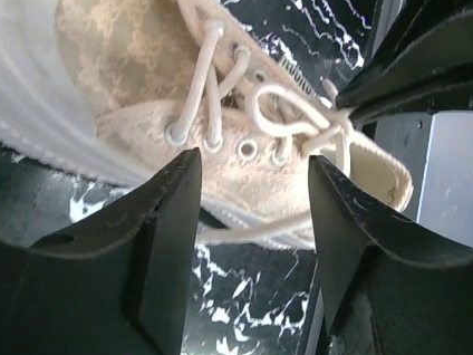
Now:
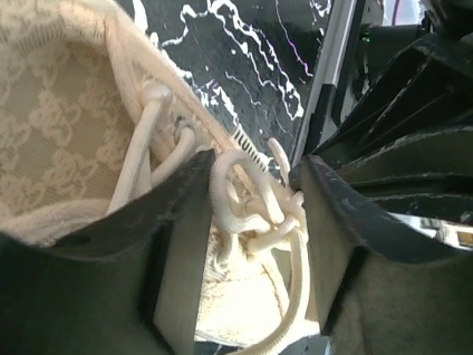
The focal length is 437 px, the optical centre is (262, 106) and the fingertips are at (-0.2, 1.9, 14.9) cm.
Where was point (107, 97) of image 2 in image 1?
[179, 37]
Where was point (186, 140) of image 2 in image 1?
[242, 61]
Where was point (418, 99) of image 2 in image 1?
[434, 15]
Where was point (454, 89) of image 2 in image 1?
[458, 1]
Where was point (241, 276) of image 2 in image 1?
[296, 169]
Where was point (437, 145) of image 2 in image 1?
[436, 41]
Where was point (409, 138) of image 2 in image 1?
[416, 42]
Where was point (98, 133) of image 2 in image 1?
[175, 62]
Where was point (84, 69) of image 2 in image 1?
[161, 16]
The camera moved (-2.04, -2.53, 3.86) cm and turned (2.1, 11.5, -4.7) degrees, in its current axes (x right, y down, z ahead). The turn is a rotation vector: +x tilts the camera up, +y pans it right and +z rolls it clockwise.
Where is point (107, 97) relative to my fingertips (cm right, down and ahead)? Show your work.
Same point in image 1: (179, 37)
Lens distortion: small
Without the rotation = (179, 37) rotated by (-2.1, -11.5, 4.7) degrees = (90, 39)
Parallax in y = 39 − 97 = -58 px
Pixels from centre = 39 − 106 = -67 px
Depth = (focal length × move down − pixels from centre × move ahead) / parallax = (437 × (-2.53) − (-67) × 3.86) / (-58) = (-1105.61 − (-258.62)) / (-58) = -846.99 / (-58) = 14.6 cm
Right of the camera = (x − centre x) × depth / focal length = (107 − 262) × 14.6 / 437 = -5.2 cm
Down from the camera = (y − centre y) × depth / focal length = (97 − 106) × 14.6 / 437 = -0.3 cm
Offset = (right, down, depth) − fingertips = (-5.2, -0.3, 14.6) − (-0.2, 1.9, 14.9) = (-5.0, -2.2, -0.3) cm
Between the fingers? no
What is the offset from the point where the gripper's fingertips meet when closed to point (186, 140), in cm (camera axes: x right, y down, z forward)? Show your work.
Same point in image 1: (242, 61)
Lens distortion: small
Without the rotation = (242, 61) rotated by (-2.1, -11.5, 4.7) degrees = (156, 71)
Parallax in y = 71 − 140 = -69 px
Pixels from centre = 71 − 106 = -35 px
Depth = (focal length × move down − pixels from centre × move ahead) / parallax = (437 × (-2.53) − (-35) × 3.86) / (-69) = (-1105.61 − (-135.1)) / (-69) = -970.51 / (-69) = 14.1 cm
Right of the camera = (x − centre x) × depth / focal length = (186 − 262) × 14.1 / 437 = -2.5 cm
Down from the camera = (y − centre y) × depth / focal length = (140 − 106) × 14.1 / 437 = 1.1 cm
Offset = (right, down, depth) − fingertips = (-2.5, 1.1, 14.1) − (-0.2, 1.9, 14.9) = (-2.3, -0.8, -0.8) cm
Between the fingers? maybe
